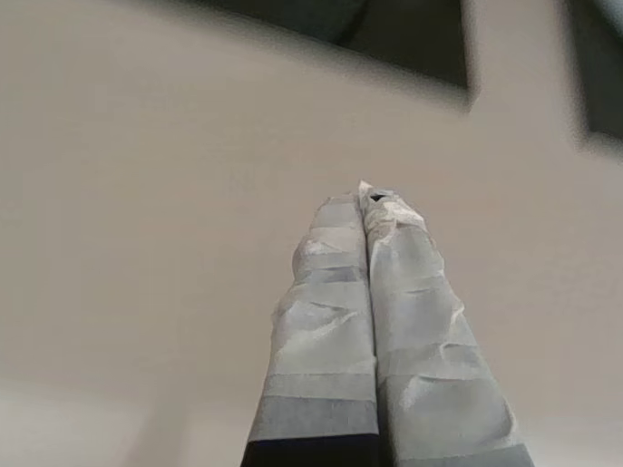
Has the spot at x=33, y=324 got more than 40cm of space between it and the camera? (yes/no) No.
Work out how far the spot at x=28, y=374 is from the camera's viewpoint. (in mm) About 211mm.
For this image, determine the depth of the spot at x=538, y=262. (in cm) About 30.6cm.
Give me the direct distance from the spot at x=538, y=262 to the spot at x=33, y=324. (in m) About 0.241m.
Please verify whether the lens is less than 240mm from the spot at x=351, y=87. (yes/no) No.
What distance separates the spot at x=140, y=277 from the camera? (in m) About 0.237m.
